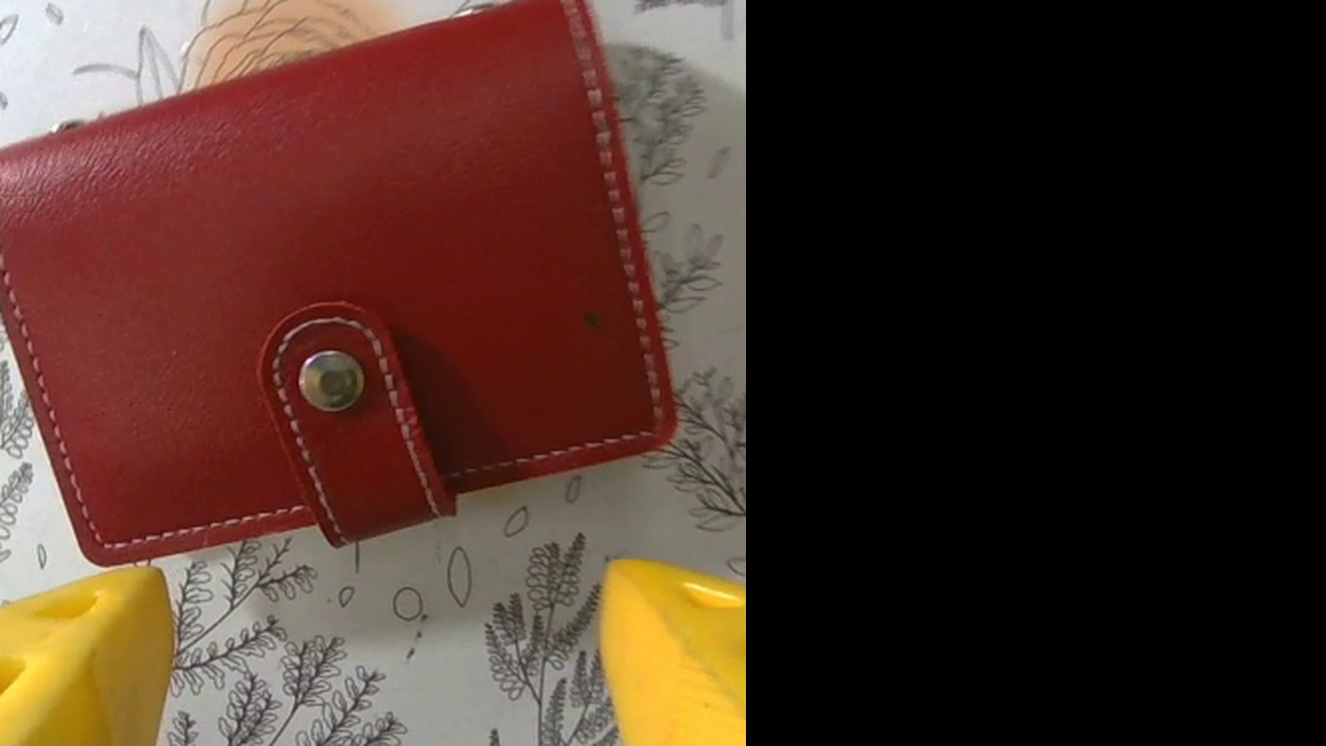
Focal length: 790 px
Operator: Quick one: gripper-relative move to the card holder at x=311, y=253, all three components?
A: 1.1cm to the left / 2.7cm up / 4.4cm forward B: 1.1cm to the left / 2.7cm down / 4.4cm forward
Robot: A
